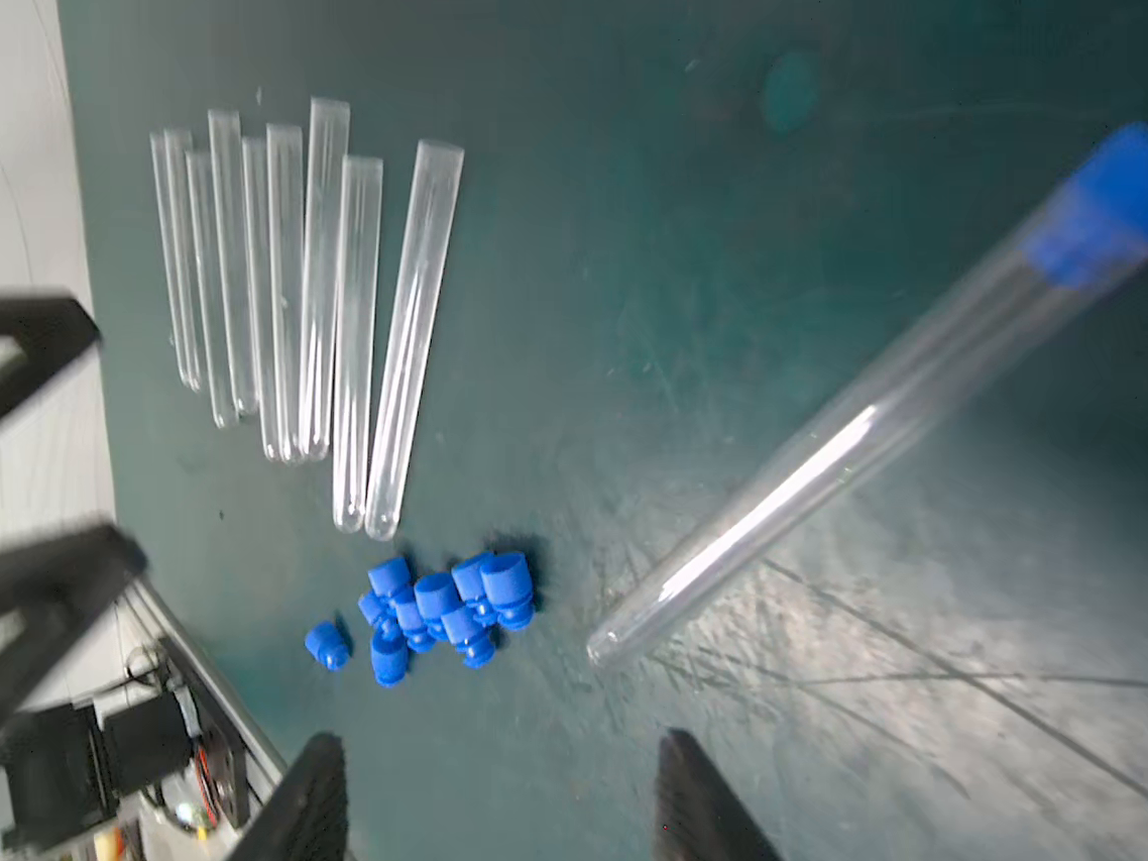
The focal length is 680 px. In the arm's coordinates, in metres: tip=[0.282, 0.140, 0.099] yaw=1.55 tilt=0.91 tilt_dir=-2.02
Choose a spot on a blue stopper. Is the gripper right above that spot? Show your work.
Blue stopper: at (1141, 191)
Spot straight below the gripper: (808, 590)
Offset right in the image ≈ 0.050 m
Offset up in the image ≈ 0.078 m
Image right, in the arm's axes = (cos(yaw), sin(yaw)) = (cos(1.55), sin(1.55)) = (0.021, 1.000)
Image up, in the arm's axes = (-sin(yaw), cos(yaw)) = (-1.000, 0.021)
Move = offset right × image right + offset up × image up = 0.050 × (0.021, 1.000) + 0.078 × (-1.000, 0.021) = (-0.077, 0.052) m
Goal = tip + move = (0.282, 0.140) + (-0.077, 0.052) = (0.205, 0.192) m
Distance to move = √((-0.077)² + 0.052²) = 0.093 m
Lined up (within 0.02 m)? 0.093 ≥ 0.02, so no
